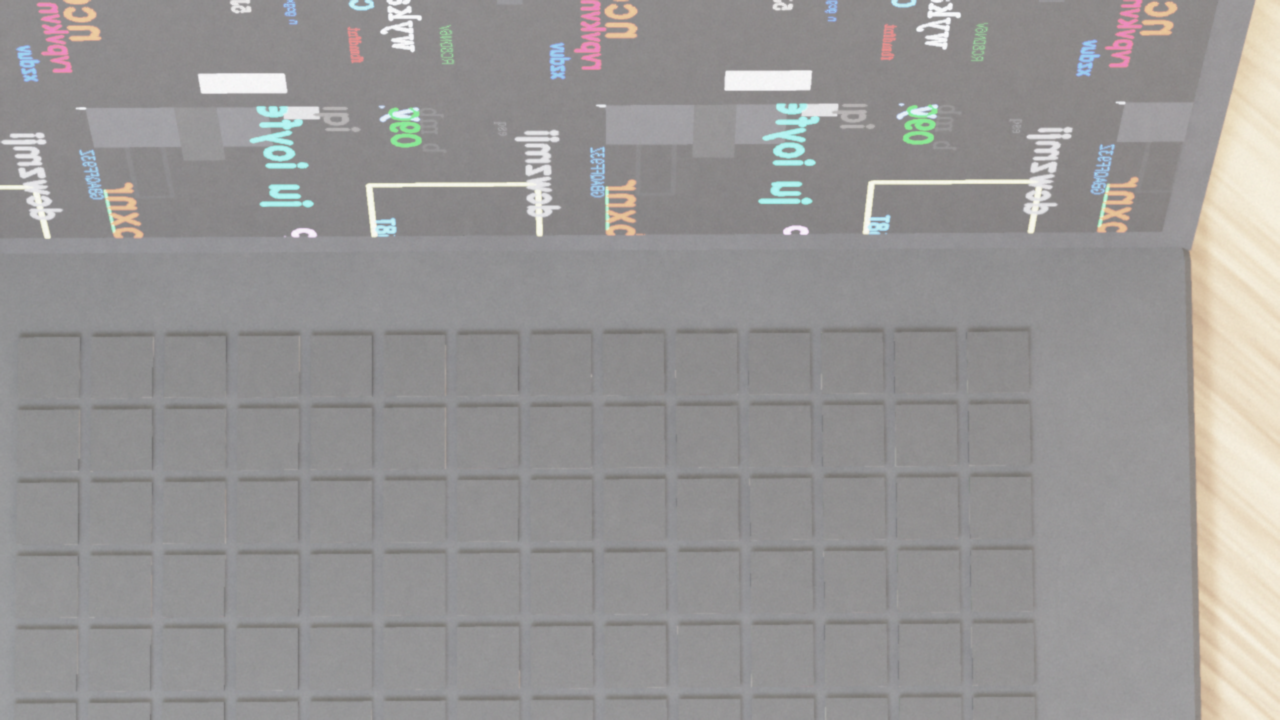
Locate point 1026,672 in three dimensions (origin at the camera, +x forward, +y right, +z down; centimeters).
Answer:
(106.1, 10.0, 8.1)

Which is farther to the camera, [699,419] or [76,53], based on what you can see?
[699,419]

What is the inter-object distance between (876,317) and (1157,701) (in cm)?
12.3

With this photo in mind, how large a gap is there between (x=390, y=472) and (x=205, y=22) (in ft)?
0.49

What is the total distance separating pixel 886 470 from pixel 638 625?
2.99 inches

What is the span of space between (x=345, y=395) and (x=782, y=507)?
11.7 centimetres

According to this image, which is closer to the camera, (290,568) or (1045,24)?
(1045,24)

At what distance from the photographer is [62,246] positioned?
107.0 centimetres

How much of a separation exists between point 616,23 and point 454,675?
0.617 ft

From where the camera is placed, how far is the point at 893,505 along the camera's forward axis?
106.7cm

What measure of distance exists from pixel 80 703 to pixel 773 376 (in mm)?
198

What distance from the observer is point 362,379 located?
1069 millimetres

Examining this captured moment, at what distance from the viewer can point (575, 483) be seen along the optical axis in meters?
1.07

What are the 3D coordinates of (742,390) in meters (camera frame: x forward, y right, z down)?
(1.070, 0.027, 0.008)

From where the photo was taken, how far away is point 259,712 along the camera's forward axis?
105.8 centimetres

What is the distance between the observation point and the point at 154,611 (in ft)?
3.48

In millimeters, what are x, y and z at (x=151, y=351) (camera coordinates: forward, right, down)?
(1069, -127, -2)

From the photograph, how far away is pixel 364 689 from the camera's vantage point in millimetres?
1059

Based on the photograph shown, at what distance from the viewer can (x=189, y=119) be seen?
3.318 feet

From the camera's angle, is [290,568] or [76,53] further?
[290,568]

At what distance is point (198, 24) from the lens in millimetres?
972
